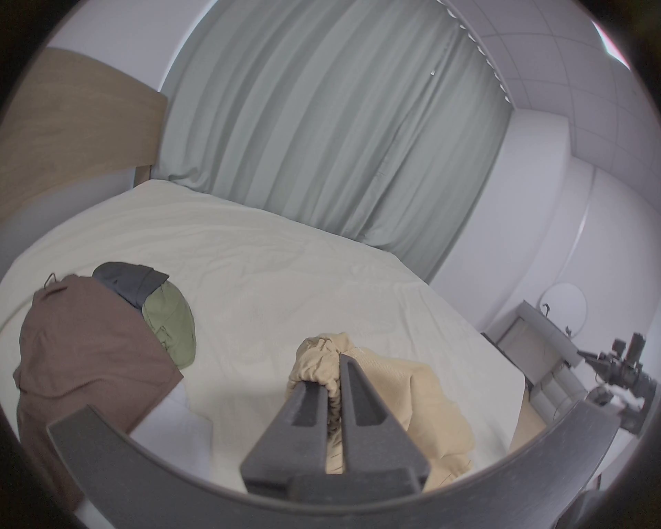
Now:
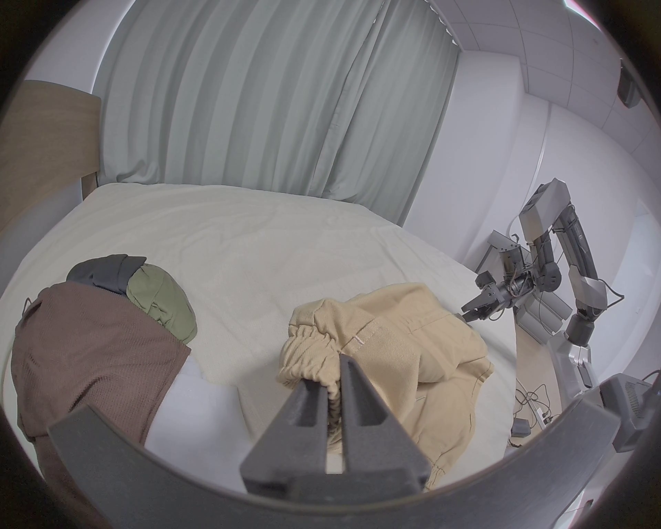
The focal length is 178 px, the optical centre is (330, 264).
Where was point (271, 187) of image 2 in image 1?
[308, 221]
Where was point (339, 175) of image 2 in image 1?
[377, 221]
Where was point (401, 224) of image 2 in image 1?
[429, 281]
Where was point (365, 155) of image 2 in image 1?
[405, 206]
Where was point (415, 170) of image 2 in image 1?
[453, 227]
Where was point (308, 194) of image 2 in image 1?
[342, 235]
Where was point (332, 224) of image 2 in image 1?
[356, 274]
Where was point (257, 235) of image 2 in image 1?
[278, 274]
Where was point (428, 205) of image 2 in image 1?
[461, 264]
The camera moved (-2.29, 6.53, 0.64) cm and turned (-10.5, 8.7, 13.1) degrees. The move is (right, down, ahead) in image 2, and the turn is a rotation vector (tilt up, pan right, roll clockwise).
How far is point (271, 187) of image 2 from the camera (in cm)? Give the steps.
Match in image 1: (308, 221)
Lens distortion: too large to triangulate
Depth by eye ≈ 112.1 cm
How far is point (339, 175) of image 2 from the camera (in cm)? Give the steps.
Match in image 1: (377, 221)
Lens distortion: too large to triangulate
Depth by eye ≈ 135.3 cm
